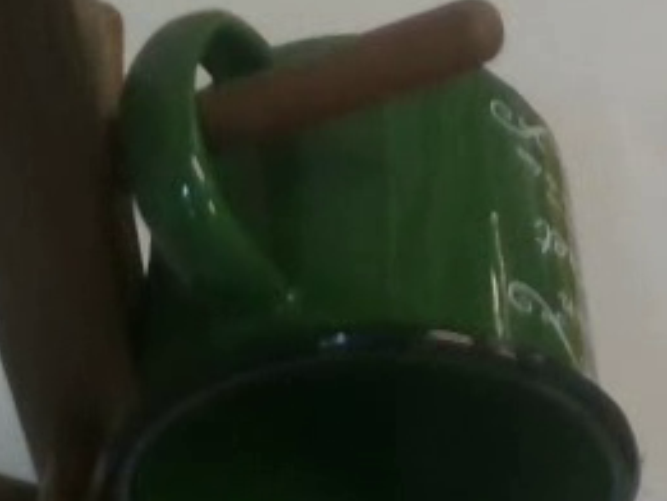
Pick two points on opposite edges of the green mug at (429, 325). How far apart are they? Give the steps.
True size ≈ 7.4 cm
Edges: (140, 314), (587, 332)
Apparent size = √((587 − 140)² + (332 − 314)²) = 447 px
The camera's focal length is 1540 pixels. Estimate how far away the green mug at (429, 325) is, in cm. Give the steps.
Depth = focal length × true size ÷ apparent size = 1540 × 7.4 ÷ 447 = 25.5 cm
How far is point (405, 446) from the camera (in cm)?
30.7
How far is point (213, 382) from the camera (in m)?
0.234
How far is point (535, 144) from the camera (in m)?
0.276
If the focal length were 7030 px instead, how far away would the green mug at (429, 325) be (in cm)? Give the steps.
Depth = focal length × true size ÷ apparent size = 7030 × 7.4 ÷ 447 = 116.4 cm
